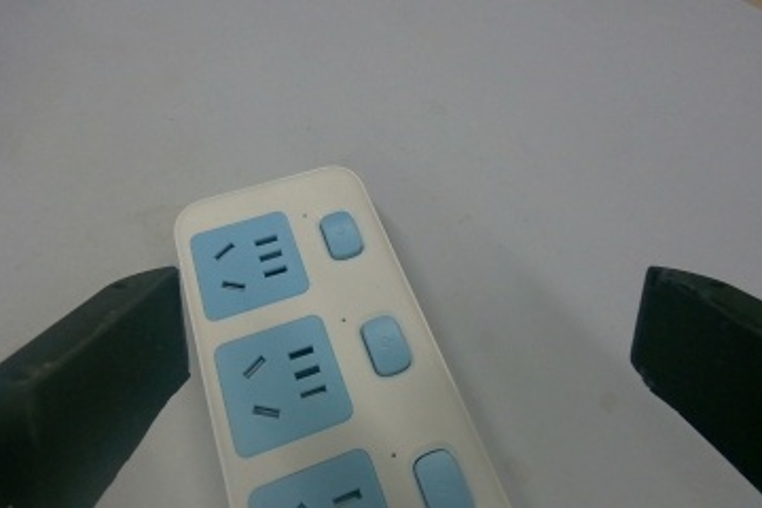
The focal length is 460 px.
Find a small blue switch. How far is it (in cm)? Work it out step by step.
Position in the image: (382, 333)
Endpoints: (375, 318), (397, 371)
Size in pixels = sqrt((397 - 375)^2 + (371 - 318)^2) = 57 px
Actual size ≈ 1.7 cm
Distance from the camera = focal length * actual size / size in pixels = 460 * 1.7 / 57 = 13.7 cm
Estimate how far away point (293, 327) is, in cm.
14.2
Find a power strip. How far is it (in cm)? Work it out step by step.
Position in the image: (343, 428)
Endpoints: (205, 384), (430, 333)
Size in pixels = sqrt((430 - 205)^2 + (384 - 333)^2) = 231 px
Actual size ≈ 6.9 cm
Distance from the camera = focal length * actual size / size in pixels = 460 * 6.9 / 231 = 13.7 cm
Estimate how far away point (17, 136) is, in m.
0.215
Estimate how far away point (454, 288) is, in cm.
18.3
